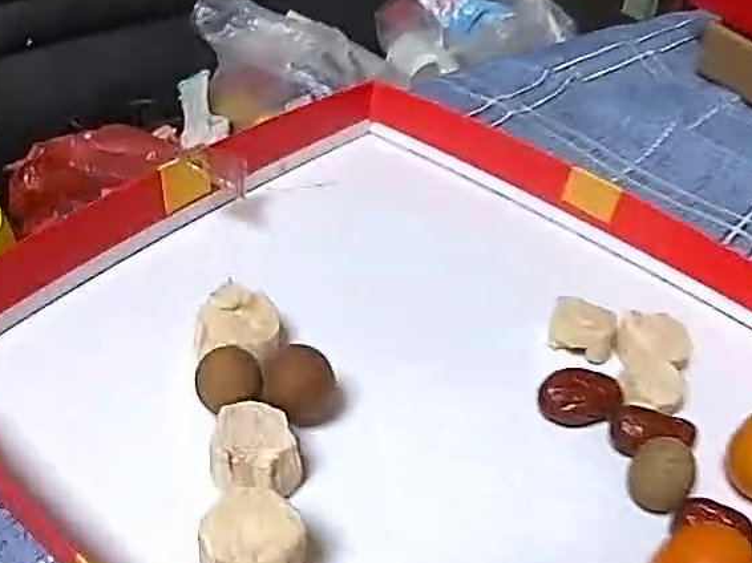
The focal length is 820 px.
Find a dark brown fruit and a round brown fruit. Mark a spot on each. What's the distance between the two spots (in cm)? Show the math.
Dark brown fruit: at (575, 395), depth ≈ 27.0 cm
Round brown fruit: at (295, 383), depth ≈ 24.0 cm
Offset across the image ≈ 8.6 cm
Depth offset = 27.0 − 24.0 = 3.0 cm
Total distance = √(offset across the image² + depth offset²) = √(8.6² + 3.0²) = 9.1 cm
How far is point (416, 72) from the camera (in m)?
0.994
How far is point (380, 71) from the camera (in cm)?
91.2
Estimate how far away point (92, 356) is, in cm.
25.3
